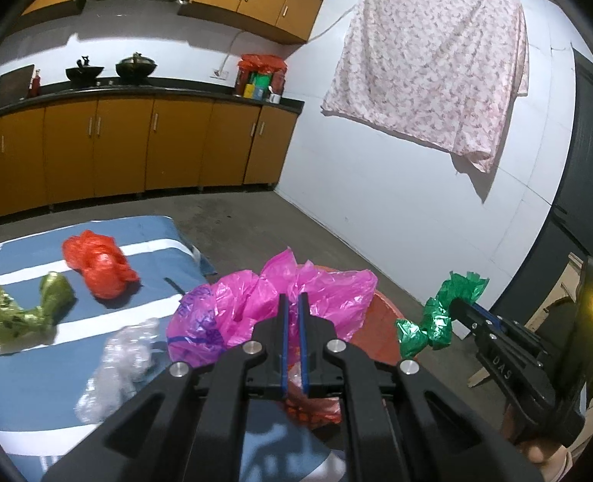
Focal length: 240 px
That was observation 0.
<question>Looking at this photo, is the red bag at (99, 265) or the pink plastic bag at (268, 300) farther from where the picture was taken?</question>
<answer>red bag</answer>
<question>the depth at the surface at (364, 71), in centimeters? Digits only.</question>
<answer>126.4</answer>
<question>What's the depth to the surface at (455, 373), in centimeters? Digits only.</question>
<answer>84.4</answer>
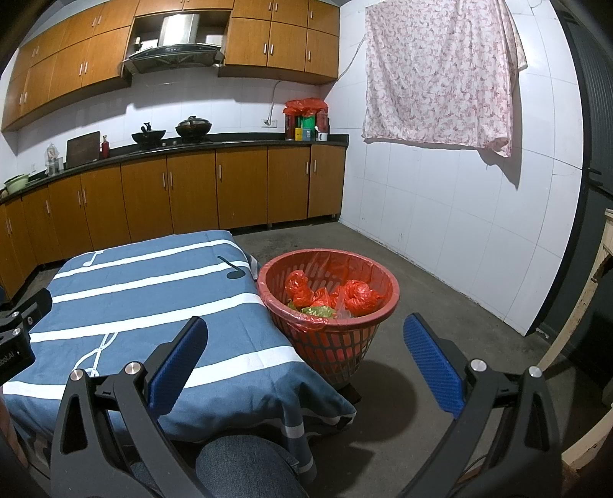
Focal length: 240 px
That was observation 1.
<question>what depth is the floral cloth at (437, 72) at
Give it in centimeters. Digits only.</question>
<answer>98.8</answer>
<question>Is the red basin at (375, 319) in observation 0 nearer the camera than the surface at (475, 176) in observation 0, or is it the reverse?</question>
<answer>red basin at (375, 319) in observation 0</answer>
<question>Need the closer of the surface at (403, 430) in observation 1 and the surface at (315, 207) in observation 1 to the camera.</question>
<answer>surface at (403, 430) in observation 1</answer>
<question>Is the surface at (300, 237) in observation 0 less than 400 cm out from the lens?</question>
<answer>Yes.</answer>
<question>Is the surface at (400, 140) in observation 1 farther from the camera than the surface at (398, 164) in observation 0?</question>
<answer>Yes.</answer>
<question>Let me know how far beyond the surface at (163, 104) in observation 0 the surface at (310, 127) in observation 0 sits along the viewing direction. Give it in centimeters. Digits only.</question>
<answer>62.0</answer>
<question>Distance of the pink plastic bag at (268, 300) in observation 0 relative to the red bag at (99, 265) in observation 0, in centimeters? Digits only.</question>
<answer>22.5</answer>
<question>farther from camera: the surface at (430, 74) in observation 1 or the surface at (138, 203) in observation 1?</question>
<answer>surface at (138, 203) in observation 1</answer>
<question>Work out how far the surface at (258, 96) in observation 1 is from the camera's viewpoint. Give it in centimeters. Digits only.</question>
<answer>195.8</answer>
